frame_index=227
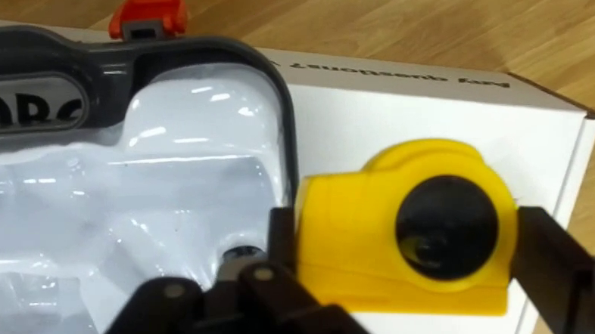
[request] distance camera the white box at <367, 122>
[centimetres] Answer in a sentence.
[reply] The camera is separated from the white box at <367, 122> by 29.6cm.
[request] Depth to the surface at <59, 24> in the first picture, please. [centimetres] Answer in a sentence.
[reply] In camera coordinates, the surface at <59, 24> in the first picture has a depth of 36.9cm.
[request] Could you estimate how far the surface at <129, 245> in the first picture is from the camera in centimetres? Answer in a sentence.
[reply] The surface at <129, 245> in the first picture lies at roughly 29.0cm from the camera.
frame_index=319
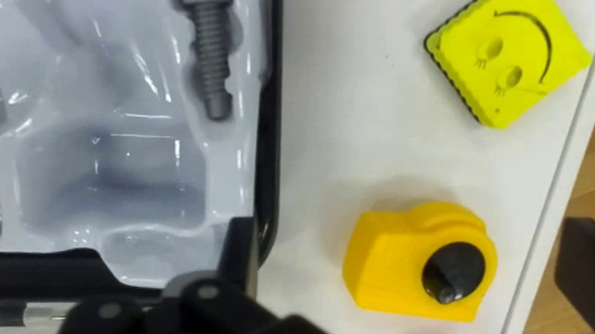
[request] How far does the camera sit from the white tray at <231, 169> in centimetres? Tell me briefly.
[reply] The depth of the white tray at <231, 169> is 21.2cm.
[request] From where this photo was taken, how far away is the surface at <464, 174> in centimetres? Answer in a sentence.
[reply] The camera sees the surface at <464, 174> at a depth of 27.0cm.
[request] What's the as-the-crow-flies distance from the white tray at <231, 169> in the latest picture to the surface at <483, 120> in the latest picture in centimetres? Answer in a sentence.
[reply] The distance separating the white tray at <231, 169> in the latest picture and the surface at <483, 120> in the latest picture is roughly 11.6cm.
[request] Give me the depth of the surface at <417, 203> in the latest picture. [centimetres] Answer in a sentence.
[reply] Looking through the camera, the surface at <417, 203> in the latest picture is about 27.4cm away.
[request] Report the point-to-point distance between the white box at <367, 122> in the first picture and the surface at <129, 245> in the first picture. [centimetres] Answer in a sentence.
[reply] Measured point to point, the white box at <367, 122> in the first picture and the surface at <129, 245> in the first picture are 14.1cm apart.
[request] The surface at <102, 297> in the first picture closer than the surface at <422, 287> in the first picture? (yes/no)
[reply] no
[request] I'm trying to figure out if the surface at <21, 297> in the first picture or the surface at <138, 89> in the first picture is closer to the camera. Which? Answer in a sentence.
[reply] Between the surface at <21, 297> in the first picture and the surface at <138, 89> in the first picture, the one closer to the camera is the surface at <138, 89> in the first picture.
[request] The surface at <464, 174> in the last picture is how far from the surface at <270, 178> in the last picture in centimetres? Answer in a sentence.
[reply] The actual distance between the surface at <270, 178> in the last picture and the surface at <464, 174> in the last picture is close to 10.3cm.
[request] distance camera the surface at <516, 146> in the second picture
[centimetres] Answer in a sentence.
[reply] The surface at <516, 146> in the second picture is at a depth of 26.7cm.
